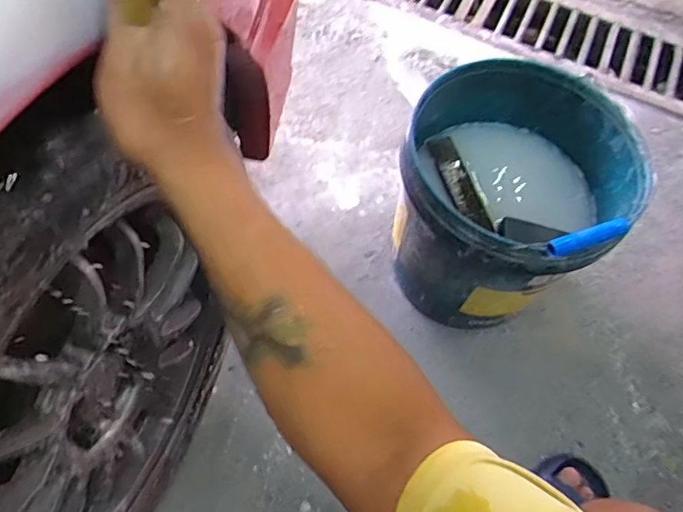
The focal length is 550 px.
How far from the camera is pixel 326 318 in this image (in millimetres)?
356

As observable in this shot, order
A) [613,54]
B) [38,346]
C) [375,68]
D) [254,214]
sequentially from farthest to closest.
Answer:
[613,54] > [375,68] > [38,346] > [254,214]

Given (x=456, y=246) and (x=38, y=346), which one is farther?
(x=456, y=246)

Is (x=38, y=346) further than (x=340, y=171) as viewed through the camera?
No

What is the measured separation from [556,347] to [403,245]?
0.332 metres

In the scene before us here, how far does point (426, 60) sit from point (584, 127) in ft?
1.748

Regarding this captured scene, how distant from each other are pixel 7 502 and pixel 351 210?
70.5cm

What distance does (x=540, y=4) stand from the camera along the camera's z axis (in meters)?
1.500

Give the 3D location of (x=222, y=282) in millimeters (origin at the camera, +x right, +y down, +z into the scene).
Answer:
(-74, 17, 346)

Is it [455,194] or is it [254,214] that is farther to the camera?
[455,194]

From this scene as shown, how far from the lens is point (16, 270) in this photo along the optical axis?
0.324m

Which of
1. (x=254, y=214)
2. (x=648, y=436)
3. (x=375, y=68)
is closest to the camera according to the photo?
(x=254, y=214)

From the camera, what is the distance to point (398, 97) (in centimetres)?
116.9

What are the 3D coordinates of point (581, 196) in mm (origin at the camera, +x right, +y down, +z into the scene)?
(356, -89, 821)

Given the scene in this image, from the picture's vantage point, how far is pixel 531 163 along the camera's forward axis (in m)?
0.869

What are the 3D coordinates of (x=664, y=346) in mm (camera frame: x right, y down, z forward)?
(570, 159, 974)

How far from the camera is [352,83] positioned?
118.7cm

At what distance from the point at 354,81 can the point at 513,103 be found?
1.258ft

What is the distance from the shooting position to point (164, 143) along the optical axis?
317 mm

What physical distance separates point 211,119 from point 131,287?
0.740 feet

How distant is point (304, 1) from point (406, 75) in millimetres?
315

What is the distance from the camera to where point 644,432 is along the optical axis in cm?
88.7

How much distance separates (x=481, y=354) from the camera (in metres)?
0.917
